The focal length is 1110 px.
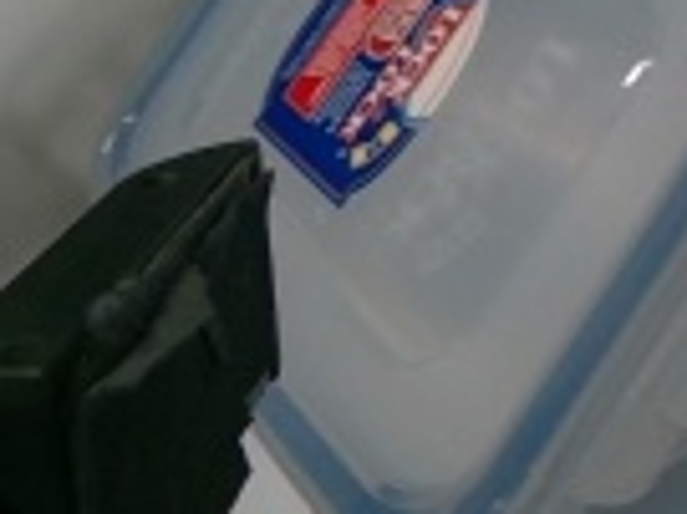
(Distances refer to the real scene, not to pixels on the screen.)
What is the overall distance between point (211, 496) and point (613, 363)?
0.046 m

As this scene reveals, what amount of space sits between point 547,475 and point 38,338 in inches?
2.42

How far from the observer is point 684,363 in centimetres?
11.8

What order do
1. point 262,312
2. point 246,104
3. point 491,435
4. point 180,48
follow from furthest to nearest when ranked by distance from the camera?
point 180,48 > point 246,104 > point 491,435 > point 262,312

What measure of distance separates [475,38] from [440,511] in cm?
6.1

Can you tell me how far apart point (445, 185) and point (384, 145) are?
15mm

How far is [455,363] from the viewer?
0.423ft

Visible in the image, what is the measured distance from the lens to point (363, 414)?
0.136 metres

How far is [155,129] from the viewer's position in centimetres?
19.7

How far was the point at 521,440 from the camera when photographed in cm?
11.9

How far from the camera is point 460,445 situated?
4.91 inches

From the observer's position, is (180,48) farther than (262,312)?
Yes

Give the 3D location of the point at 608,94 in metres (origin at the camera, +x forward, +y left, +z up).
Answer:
(0.125, -0.031, 0.019)

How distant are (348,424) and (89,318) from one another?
6.7cm

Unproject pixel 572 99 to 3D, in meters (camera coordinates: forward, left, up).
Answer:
(0.129, -0.027, 0.019)

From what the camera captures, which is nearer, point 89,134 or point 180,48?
point 180,48

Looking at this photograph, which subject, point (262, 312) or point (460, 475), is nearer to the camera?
point (262, 312)

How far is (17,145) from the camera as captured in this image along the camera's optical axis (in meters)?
0.351

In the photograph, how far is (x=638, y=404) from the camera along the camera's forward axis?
11.7 cm

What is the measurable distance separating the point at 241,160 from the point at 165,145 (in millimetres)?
98

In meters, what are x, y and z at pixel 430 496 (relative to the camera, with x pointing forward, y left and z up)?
(0.125, -0.010, -0.026)

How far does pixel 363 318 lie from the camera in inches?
5.60

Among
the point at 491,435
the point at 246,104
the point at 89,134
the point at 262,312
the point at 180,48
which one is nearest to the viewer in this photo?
the point at 262,312
